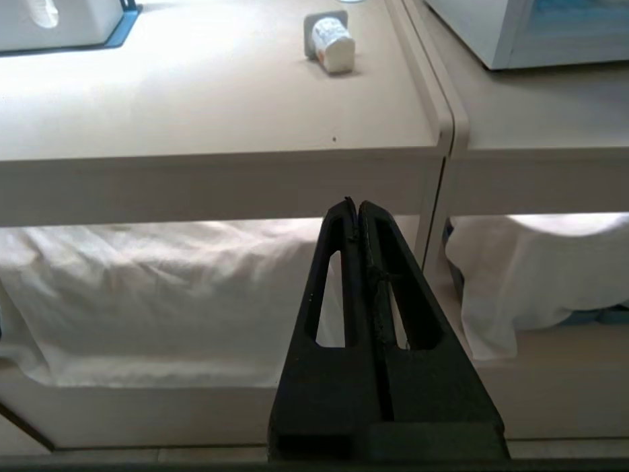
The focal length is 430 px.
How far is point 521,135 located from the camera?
18.38 inches

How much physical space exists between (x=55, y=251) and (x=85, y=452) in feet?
1.931

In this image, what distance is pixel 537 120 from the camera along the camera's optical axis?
48.6 cm

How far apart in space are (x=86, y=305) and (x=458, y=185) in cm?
69.8

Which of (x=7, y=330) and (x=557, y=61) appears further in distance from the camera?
(x=7, y=330)

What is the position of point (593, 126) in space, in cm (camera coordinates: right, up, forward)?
(30.5, 11.9, 47.6)

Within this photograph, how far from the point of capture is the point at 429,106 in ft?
1.571

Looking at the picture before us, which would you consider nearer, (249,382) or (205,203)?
(205,203)

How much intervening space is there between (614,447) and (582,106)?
0.957 meters

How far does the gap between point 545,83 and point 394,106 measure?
20.2 cm

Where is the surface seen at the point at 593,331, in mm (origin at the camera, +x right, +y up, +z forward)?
(546, -187, 847)

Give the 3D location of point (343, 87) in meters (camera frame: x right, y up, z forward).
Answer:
(0.036, 0.185, 0.551)

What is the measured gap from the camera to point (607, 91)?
0.525m

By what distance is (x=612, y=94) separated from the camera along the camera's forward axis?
20.46 inches

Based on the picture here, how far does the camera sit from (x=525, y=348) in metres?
0.829

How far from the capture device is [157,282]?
2.591ft

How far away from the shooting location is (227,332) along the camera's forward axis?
813 millimetres

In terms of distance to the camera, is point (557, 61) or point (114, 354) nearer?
point (557, 61)

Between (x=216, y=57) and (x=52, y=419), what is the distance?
0.859 meters

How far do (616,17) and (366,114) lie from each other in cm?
35.9

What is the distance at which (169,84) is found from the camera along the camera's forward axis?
0.575 metres
